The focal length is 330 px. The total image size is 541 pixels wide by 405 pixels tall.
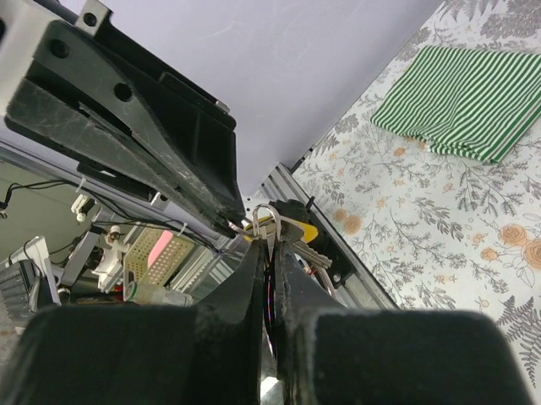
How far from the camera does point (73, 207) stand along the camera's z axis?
64.28 inches

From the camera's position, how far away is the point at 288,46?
72.5 centimetres

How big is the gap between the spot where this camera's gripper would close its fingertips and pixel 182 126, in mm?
86

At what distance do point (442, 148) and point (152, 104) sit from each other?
501 mm

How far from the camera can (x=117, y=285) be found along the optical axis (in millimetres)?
1416

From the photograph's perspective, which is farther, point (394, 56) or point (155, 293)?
point (155, 293)

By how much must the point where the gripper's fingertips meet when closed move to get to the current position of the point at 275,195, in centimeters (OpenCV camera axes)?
(0.5, -4.6, 68.7)

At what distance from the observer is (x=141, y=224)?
0.807 metres

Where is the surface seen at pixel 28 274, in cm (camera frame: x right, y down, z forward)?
(-47.9, 13.4, 63.8)

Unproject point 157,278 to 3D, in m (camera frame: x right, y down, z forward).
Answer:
(-0.368, 0.228, 1.047)

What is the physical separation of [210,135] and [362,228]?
467 millimetres

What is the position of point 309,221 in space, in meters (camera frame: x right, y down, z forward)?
(0.076, 0.032, 0.699)

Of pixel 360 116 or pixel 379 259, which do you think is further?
pixel 360 116

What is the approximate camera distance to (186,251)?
3.326ft

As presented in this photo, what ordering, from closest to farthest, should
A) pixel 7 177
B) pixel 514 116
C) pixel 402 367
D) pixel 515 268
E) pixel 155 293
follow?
pixel 402 367, pixel 515 268, pixel 514 116, pixel 7 177, pixel 155 293

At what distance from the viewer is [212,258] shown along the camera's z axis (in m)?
0.912

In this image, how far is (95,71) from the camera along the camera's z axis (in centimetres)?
14.9

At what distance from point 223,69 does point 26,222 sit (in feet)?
5.367

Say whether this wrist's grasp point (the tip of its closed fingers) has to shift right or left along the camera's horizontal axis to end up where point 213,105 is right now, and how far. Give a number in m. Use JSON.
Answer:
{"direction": "left", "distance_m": 0.034}

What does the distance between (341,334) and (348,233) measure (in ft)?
1.975

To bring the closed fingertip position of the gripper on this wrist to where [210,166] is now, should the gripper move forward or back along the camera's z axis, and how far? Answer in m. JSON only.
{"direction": "forward", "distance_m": 0.021}

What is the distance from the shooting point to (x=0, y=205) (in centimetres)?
63.0

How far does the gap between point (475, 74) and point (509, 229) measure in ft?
0.936

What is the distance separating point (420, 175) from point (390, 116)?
153 mm

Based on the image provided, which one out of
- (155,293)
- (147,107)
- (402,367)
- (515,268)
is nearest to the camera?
(402,367)

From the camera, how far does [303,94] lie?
2.609 ft

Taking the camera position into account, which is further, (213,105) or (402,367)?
(213,105)
